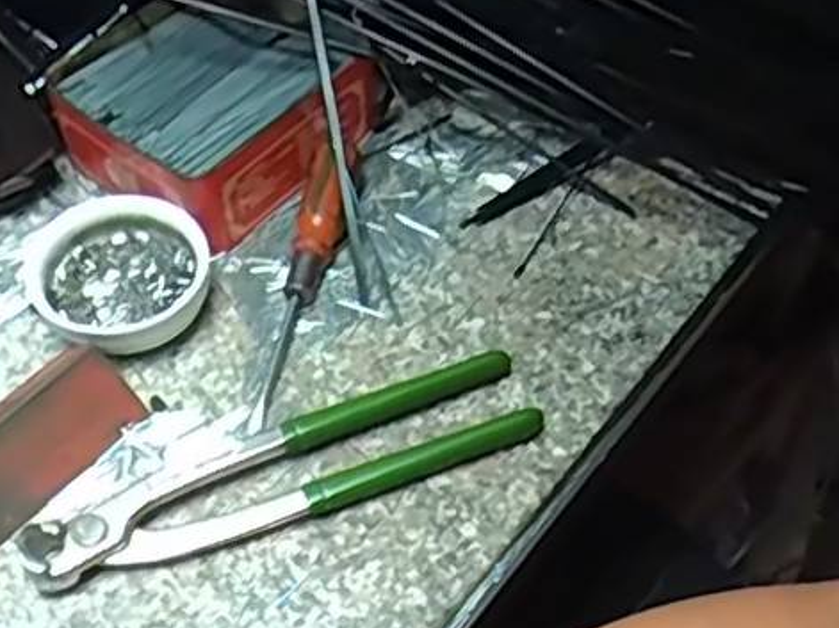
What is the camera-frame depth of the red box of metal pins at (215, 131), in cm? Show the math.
Opposite edges: (50, 99), (380, 78)
Actual size parallel to the image plane: about 15.0 cm
Size in pixels = sqrt((380 - 50)^2 + (99 - 78)^2) = 331 px
Focal length: about 1050 px
Distance = focal length * actual size / size in pixels = 1050 * 15.0 / 331 = 47.6 cm
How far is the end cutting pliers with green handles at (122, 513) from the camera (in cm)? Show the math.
Opposite edges: (21, 565), (511, 369)
Actual size parallel to the image plane: about 20.2 cm
Size in pixels = sqrt((511 - 21)^2 + (565 - 369)^2) = 528 px
Distance = focal length * actual size / size in pixels = 1050 * 20.2 / 528 = 40.2 cm
